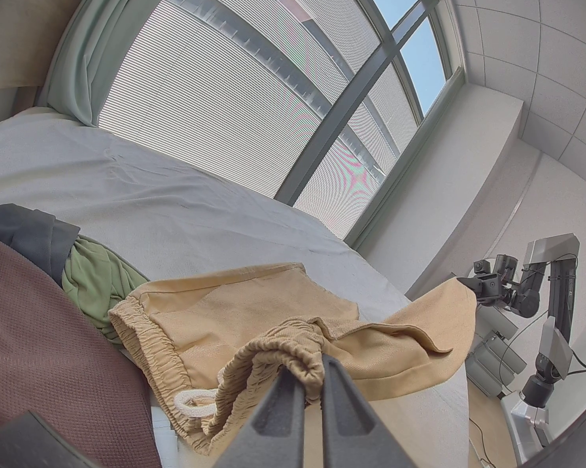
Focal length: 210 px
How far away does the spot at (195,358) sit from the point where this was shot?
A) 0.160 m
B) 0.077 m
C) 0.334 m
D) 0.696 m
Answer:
A
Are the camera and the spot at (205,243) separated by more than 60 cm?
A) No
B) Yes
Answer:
A
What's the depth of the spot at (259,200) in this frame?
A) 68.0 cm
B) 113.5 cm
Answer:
B
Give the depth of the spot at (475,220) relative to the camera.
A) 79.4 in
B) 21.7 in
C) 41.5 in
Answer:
A
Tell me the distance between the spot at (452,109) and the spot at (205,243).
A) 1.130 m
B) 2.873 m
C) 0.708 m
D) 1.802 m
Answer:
B
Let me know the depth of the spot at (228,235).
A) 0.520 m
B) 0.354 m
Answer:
A
